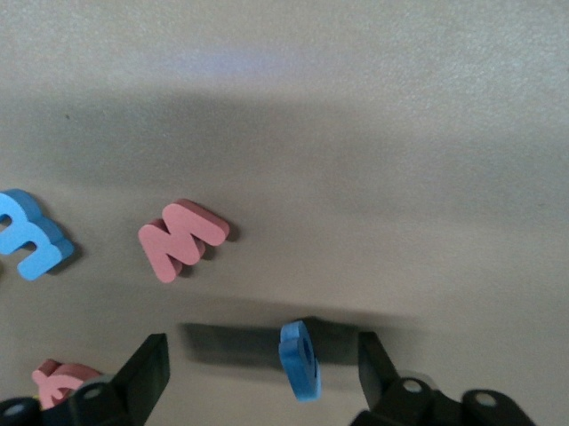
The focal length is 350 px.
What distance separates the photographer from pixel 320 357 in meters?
0.154

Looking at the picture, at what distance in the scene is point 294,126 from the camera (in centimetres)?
12.4

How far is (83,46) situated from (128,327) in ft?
0.390

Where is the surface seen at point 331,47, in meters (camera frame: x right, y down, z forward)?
(0.015, -0.056, 0.115)

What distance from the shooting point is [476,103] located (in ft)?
0.382

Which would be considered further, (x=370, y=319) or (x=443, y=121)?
(x=370, y=319)

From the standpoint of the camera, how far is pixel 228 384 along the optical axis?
16.4 centimetres

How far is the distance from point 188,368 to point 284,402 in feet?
0.160

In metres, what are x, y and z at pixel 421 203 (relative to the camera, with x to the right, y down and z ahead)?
(0.051, -0.004, 0.129)

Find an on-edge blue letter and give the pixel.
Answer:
(300,360)

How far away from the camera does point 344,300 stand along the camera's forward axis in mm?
144

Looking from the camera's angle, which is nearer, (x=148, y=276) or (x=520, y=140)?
(x=520, y=140)

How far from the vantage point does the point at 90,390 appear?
104 millimetres

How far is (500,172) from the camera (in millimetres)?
123

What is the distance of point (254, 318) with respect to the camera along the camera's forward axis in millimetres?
151

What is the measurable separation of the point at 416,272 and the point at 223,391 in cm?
10.8

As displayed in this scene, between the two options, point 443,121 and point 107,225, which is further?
point 107,225

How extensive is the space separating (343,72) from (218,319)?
0.372 ft
